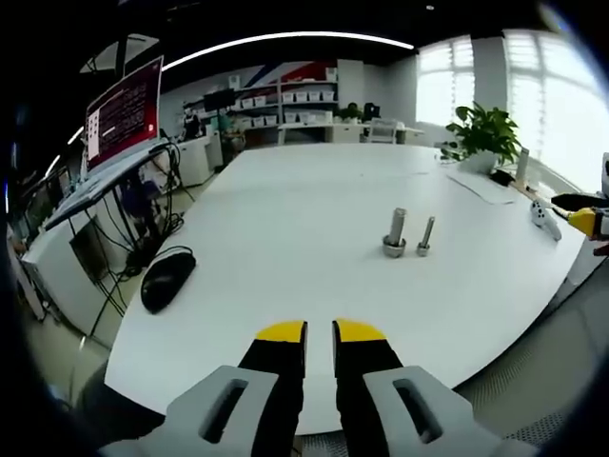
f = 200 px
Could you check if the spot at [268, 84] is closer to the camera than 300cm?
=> No.
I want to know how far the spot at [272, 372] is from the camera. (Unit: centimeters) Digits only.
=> 6
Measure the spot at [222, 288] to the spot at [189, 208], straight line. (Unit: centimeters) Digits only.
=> 31
